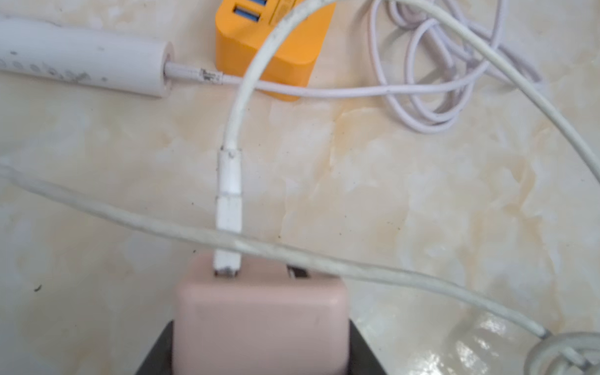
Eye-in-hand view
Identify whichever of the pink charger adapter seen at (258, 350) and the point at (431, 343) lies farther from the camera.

point at (431, 343)

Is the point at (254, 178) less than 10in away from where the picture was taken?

Yes

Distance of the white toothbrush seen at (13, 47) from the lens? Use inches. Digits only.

4.8

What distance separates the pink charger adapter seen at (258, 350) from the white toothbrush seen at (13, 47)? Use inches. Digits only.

5.9

